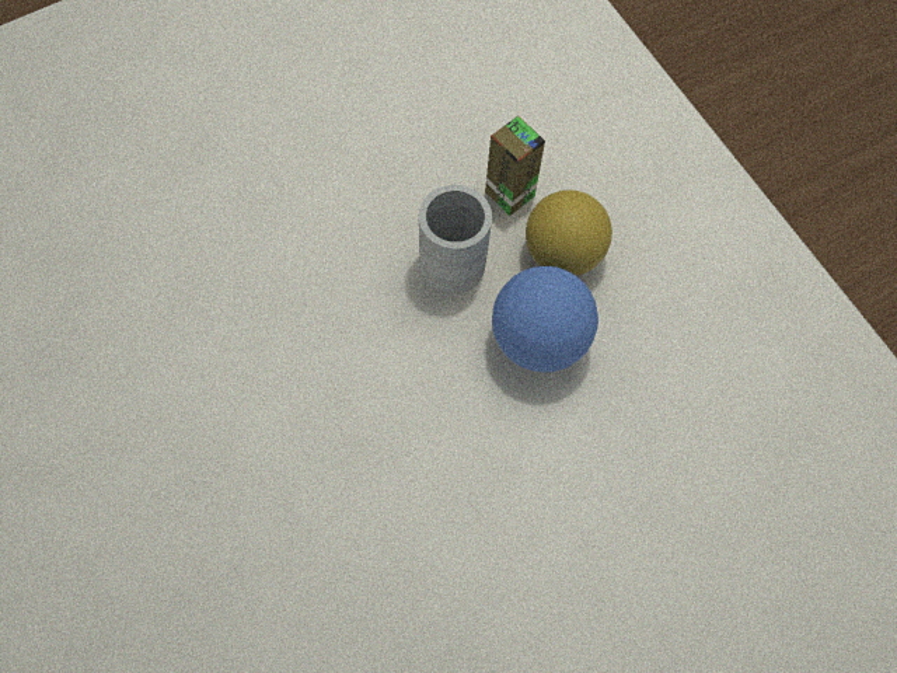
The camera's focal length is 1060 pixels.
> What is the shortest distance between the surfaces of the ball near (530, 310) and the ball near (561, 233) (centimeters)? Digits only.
0.6
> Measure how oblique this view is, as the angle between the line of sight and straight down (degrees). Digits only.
23
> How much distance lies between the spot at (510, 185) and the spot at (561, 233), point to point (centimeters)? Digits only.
5.5
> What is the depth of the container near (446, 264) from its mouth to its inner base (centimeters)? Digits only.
6.3
